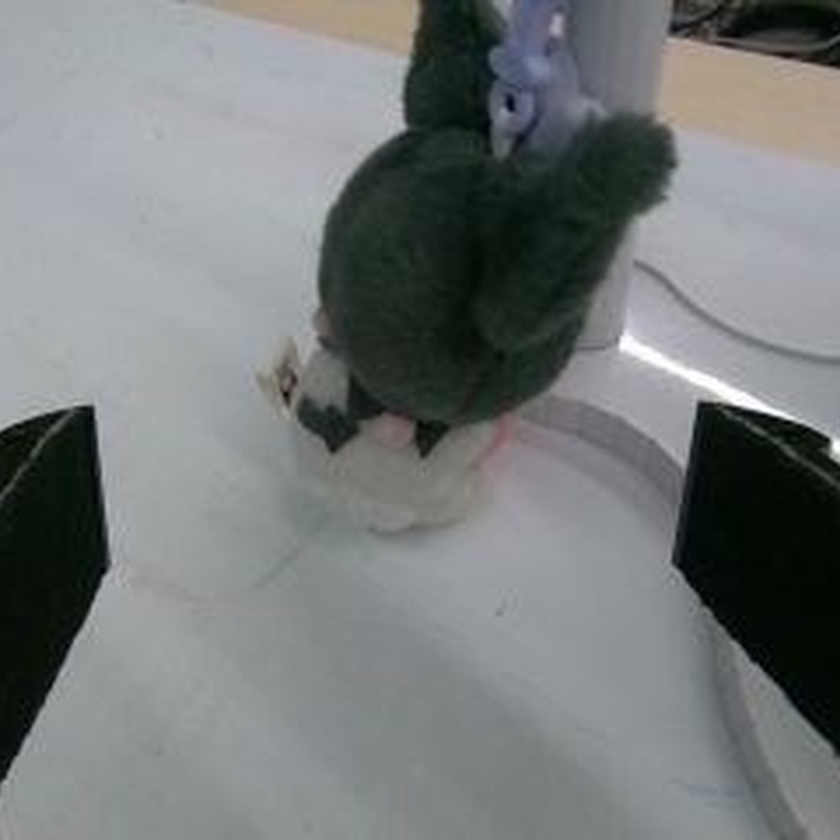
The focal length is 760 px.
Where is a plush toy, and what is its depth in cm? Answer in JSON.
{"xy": [484, 211], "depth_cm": 13.1}
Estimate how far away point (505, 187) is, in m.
0.125
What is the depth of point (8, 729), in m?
0.076
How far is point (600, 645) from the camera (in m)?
0.183
